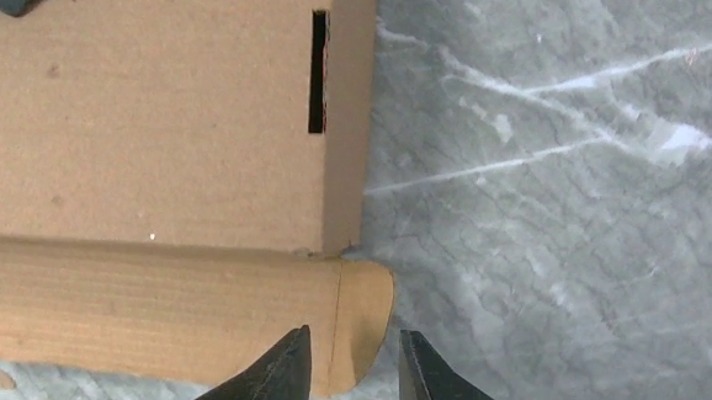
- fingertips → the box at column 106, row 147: 8.4 centimetres
